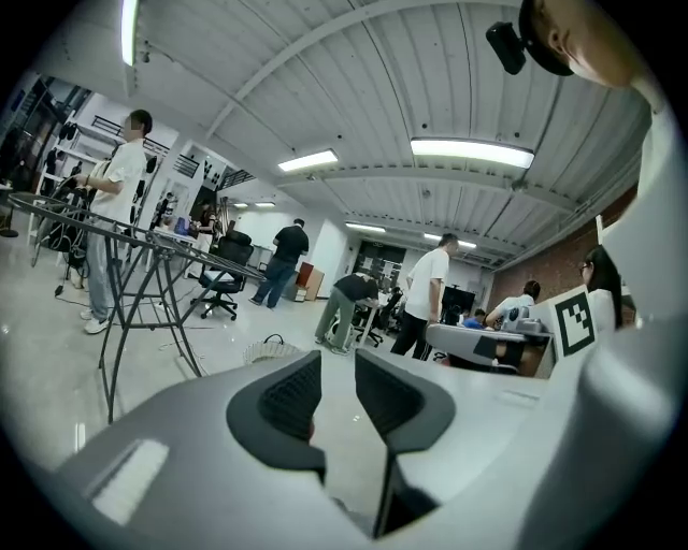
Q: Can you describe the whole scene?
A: A wide fisheye view shows a bright indoor workspace with a pale, shiny floor and a white ribbed ceiling with long lights. Several people are standing, bending over or sitting around the room, among tables, chairs and shelves. Two dark gripper jaws are in the foreground.
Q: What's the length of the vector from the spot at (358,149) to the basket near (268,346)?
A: ~2.74 m
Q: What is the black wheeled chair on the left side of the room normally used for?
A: It is used for sitting on, usually while working at a desk.
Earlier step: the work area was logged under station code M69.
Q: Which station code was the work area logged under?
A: M69
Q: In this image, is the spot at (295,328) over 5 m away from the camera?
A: no
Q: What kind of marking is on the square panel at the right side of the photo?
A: A black and white blocky code
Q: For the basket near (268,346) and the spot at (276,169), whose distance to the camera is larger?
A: the spot at (276,169)
